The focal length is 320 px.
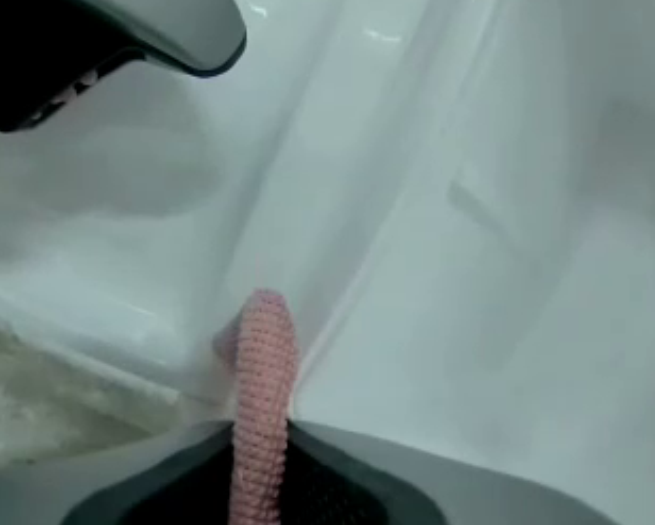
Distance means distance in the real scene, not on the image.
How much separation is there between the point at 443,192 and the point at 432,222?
0.048 ft

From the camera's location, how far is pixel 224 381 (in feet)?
0.540

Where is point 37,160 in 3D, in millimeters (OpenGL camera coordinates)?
(-154, 58, -126)

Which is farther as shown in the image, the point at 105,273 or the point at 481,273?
the point at 481,273

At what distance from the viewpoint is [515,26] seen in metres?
0.121

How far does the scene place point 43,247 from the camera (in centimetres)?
14.1

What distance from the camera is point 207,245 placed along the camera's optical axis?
155 millimetres

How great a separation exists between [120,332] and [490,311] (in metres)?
0.235

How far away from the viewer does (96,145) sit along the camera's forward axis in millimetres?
132

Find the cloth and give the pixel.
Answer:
[262,447]

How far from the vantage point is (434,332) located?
0.630 ft

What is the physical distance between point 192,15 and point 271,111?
65mm

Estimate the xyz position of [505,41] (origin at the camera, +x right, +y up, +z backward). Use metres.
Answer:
(0.082, 0.097, -0.122)

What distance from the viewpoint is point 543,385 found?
0.212 metres

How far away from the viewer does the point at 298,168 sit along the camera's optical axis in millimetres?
137

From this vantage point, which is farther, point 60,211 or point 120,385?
point 120,385

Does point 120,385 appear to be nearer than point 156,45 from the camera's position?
No

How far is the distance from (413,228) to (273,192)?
0.066m
